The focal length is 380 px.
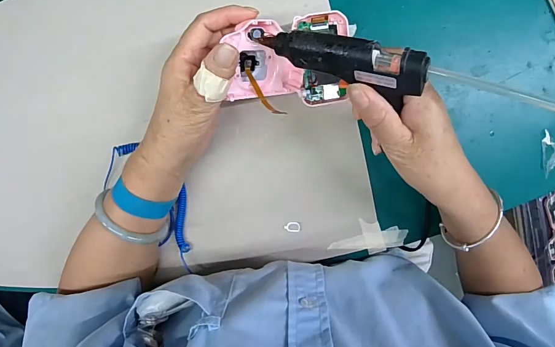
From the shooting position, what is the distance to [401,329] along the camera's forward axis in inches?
10.18

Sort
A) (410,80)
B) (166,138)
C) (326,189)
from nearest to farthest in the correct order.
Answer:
(410,80) < (166,138) < (326,189)

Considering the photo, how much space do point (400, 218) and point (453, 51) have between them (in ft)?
0.583

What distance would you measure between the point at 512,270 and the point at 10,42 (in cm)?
58.3

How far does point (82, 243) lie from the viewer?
308mm

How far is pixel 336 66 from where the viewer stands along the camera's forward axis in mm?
242

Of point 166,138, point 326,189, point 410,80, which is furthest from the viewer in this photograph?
point 326,189

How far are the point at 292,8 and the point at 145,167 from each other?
20.2 centimetres

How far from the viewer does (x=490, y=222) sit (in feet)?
0.903

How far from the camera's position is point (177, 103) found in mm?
263

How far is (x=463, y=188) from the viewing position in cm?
25.7

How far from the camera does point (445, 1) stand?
1.097 feet

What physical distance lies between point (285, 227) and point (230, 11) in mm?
205

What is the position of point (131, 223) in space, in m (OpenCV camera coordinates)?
(-0.123, 0.046, 0.305)

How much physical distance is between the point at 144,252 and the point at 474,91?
1.183ft

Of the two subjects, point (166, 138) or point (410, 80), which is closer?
point (410, 80)

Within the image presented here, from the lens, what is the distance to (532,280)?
0.981 ft

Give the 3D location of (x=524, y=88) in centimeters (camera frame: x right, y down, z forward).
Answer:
(27.2, -8.0, 34.2)

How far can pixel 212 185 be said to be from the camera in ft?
1.182

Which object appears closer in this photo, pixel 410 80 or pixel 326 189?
pixel 410 80

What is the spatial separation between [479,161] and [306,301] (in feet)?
0.755

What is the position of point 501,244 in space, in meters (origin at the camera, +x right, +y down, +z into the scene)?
(0.194, 0.071, 0.288)
